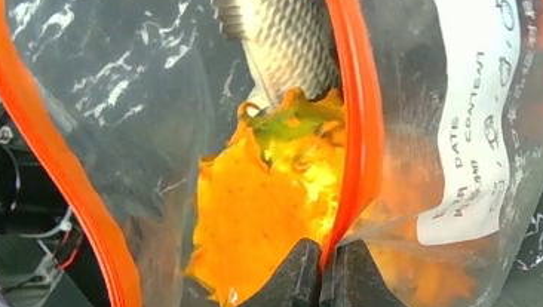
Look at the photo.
Q: Estimate the camera's range to pixel column 426, row 200. (Unit: cm)
A: 16.2 cm.
Q: What depth does the camera see pixel column 347, row 97 at? (Unit: cm)
A: 12.6 cm.
Q: Would you say pixel column 313, row 266 sits under 20 cm away from the camera?
A: Yep.
Q: Depth check: is pixel column 361, row 70 in front of pixel column 474, row 119 from the camera's point of view?
A: Yep.
